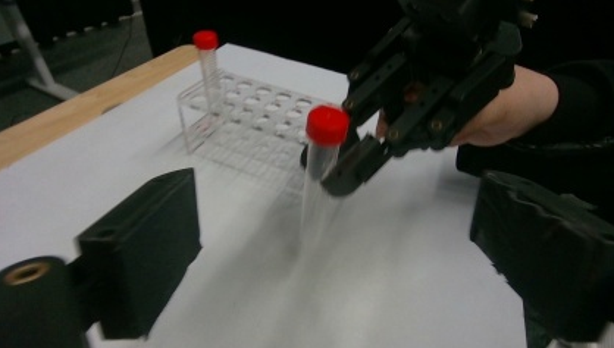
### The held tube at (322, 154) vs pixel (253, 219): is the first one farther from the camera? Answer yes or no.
no

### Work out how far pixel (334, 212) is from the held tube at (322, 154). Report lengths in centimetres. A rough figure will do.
16 cm

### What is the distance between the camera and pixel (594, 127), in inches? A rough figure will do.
That's 10 in.

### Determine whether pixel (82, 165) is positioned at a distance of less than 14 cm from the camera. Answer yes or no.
no

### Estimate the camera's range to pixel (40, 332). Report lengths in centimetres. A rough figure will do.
I'd say 5 cm.

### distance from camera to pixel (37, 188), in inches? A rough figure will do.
12 in, roughly.

